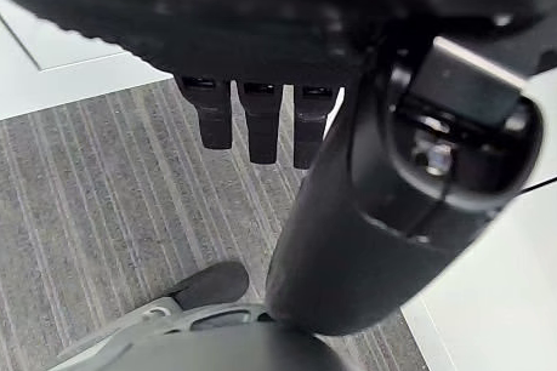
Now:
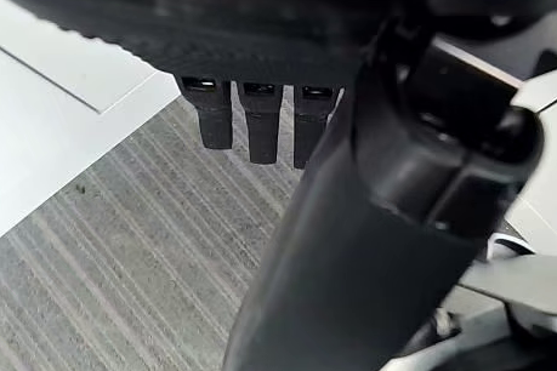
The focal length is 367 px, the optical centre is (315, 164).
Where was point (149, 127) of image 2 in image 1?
[89, 104]
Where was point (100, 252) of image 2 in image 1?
out of view
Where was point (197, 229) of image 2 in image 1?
[91, 224]
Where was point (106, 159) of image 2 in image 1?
[26, 117]
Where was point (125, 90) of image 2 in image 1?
[78, 56]
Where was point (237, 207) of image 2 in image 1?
[145, 216]
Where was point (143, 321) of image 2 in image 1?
out of view
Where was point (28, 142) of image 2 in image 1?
out of view
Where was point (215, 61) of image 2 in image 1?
on the gripper
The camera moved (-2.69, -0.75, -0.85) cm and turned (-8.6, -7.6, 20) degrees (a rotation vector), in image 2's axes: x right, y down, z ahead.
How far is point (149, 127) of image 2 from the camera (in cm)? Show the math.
Match in image 1: (89, 104)
Lens distortion: small
With the camera's turn undone = (89, 104) rotated by (8.6, 7.6, -20) degrees = (132, 123)
Disparity in x = 132 - 149 = -17 px
Pixels from centre = 132 - 315 = -183 px
Depth = (focal length * move right - pixels from centre * move ahead) / disparity = (367 * (-2.69) - (-183) * (-0.85)) / (-17) = (-987.23 - 155.55) / (-17) = -1142.78 / (-17) = 67.2 cm
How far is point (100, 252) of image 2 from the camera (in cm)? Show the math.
Match in image 1: out of view, so can't triangulate
Depth by eye ≈ 62.6 cm
